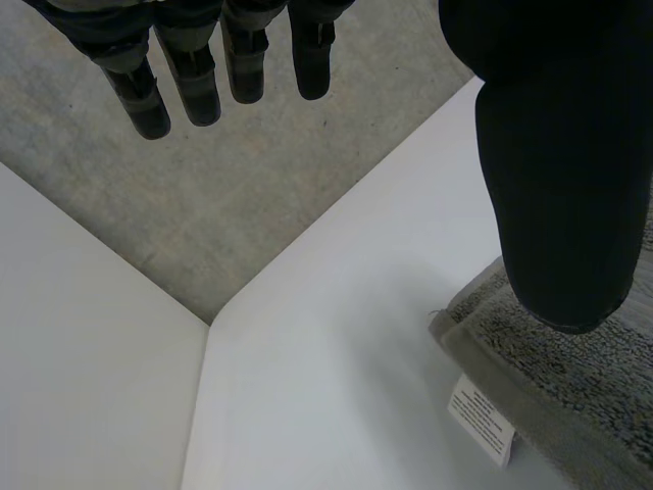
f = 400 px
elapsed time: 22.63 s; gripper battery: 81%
1. Tell which is farther away: the white label at (482, 419) or the spot at (356, 177). Reply in plain English.
The spot at (356, 177) is more distant.
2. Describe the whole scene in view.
Black robotic fingers reach in from the top of the view, with a large dark thumb-like part on the right. Below them are a smooth white surface and a grey, textured cloth with a small printed tag at its edge. A mottled grey concrete-like floor shows in the upper part, and a plain pale surface fills the lower left.
3. Between the spot at (471, 373) and the spot at (106, 185), which is at greater depth? Reply in plain English.
I'd go with the spot at (106, 185).
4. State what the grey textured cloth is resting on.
The grey cloth is resting on a smooth white surface.
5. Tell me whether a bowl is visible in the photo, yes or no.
No, there is no bowl in view.
6. What is the distance between the spot at (356, 177) and the white label at (482, 419), measured point to point (cm)? Reply in plain English.
My estimate is 47.0cm.
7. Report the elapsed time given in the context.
22.63 s
8. Under 80cm from the camera, the spot at (99, 98)?
yes
